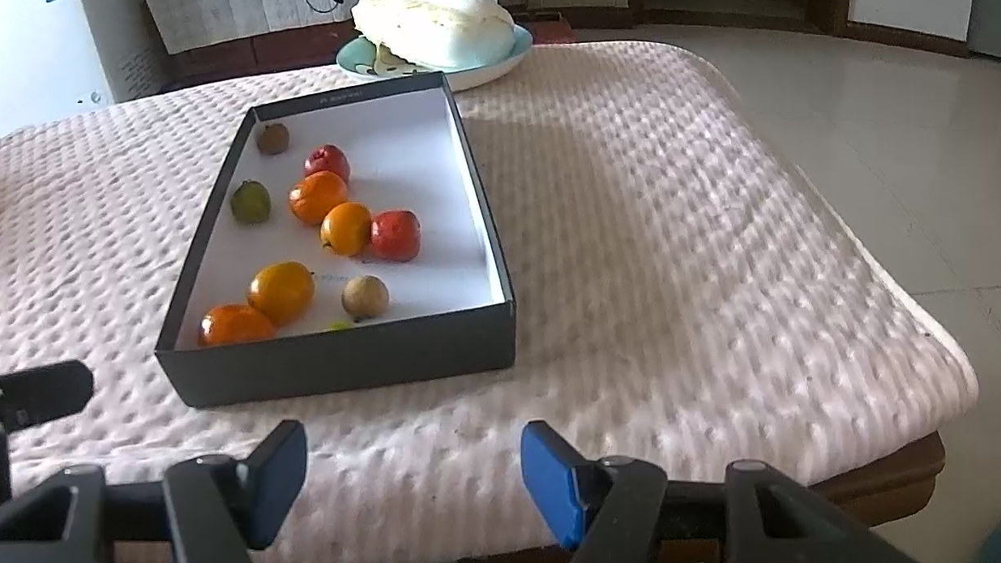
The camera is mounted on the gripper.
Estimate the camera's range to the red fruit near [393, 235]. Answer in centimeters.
34.7 cm.

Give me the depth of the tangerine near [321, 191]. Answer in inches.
15.3 in.

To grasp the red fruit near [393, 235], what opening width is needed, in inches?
1.1 in.

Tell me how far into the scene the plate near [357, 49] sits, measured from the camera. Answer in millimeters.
627 mm.

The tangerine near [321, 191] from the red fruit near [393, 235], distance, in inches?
2.8 in.

